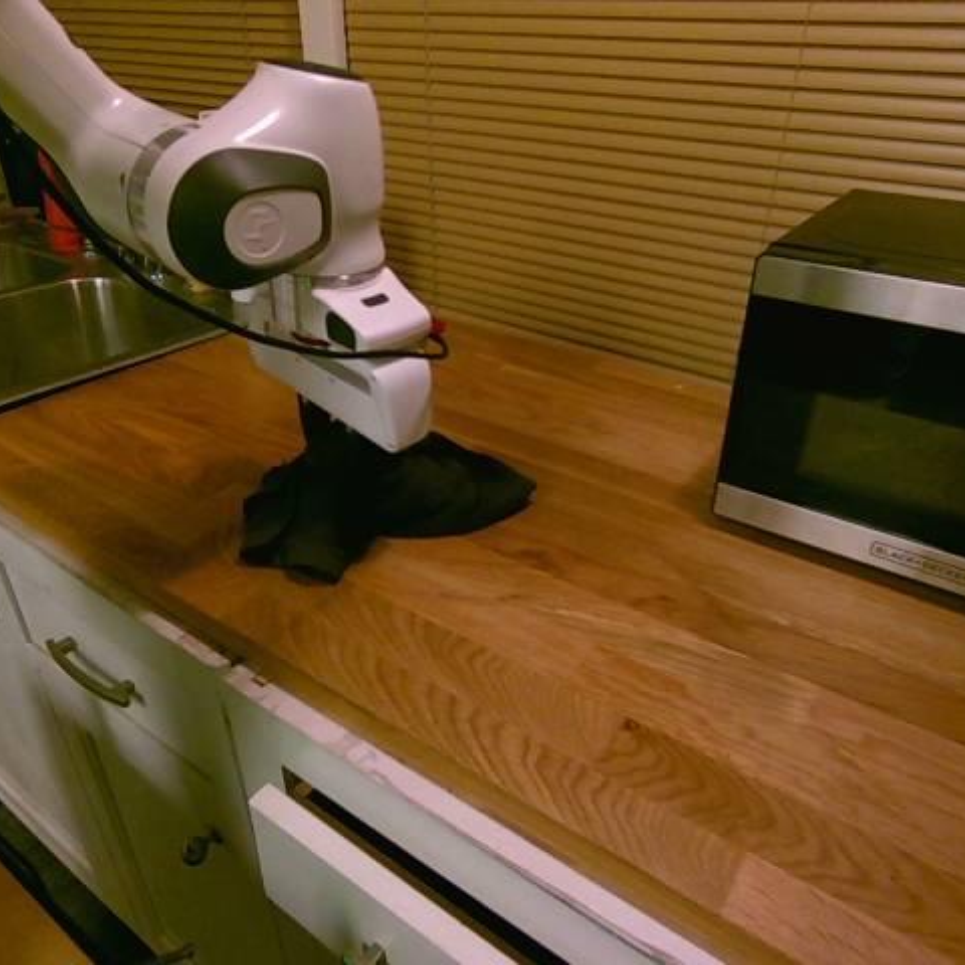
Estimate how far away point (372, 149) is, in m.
0.533
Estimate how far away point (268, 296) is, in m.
0.648
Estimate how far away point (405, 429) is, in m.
0.586
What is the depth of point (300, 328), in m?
0.581
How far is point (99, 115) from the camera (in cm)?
50.6
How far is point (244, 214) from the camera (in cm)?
46.9
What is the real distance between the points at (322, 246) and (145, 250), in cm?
11.1
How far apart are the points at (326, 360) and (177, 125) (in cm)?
19.4
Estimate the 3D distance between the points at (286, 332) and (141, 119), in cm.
19.0
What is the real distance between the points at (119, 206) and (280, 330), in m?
0.178
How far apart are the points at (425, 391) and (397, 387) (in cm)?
2.7
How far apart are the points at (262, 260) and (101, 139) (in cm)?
13.4
